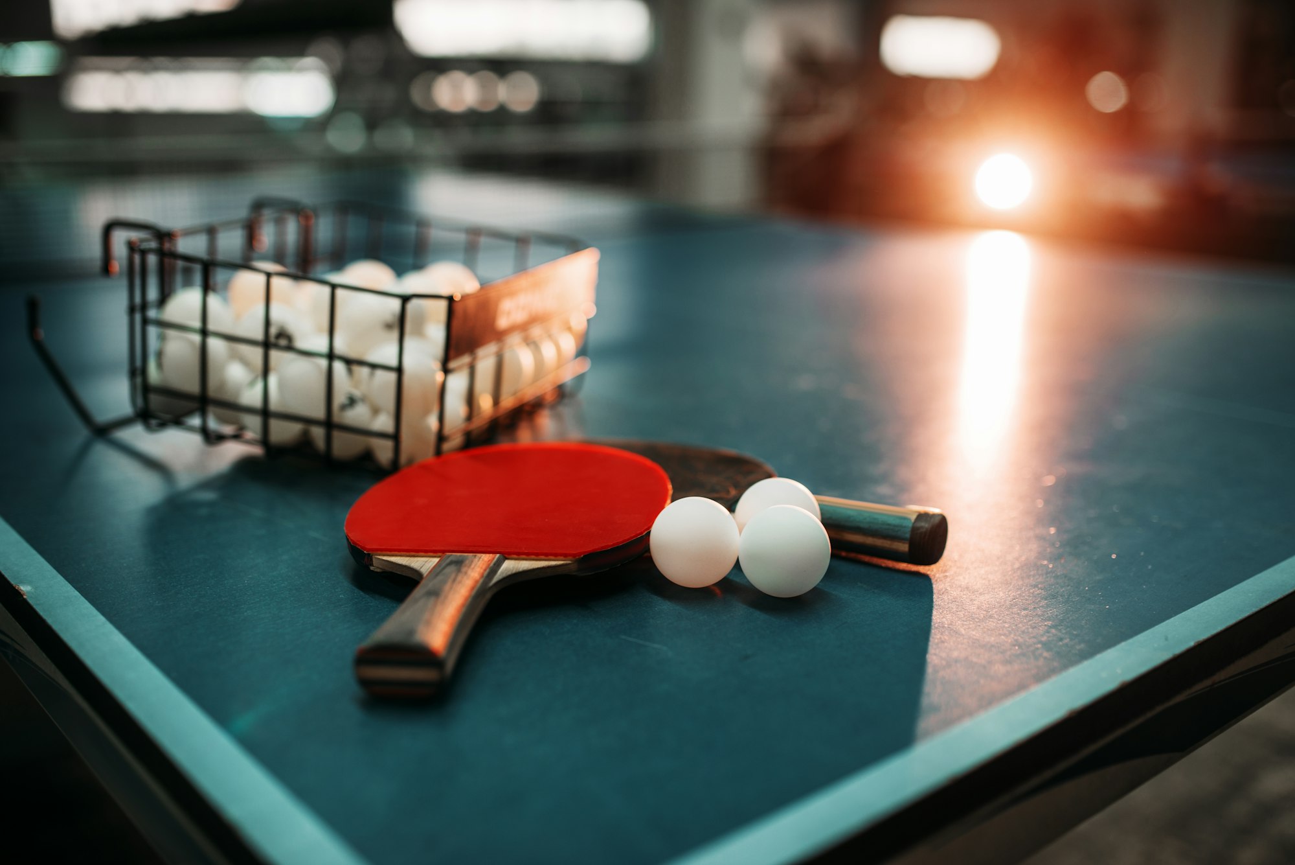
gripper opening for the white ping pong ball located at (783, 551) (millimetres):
39
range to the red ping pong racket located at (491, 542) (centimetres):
68
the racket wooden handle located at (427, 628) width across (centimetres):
3
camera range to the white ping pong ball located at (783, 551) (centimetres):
67
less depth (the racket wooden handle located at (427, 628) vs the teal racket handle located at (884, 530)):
racket wooden handle
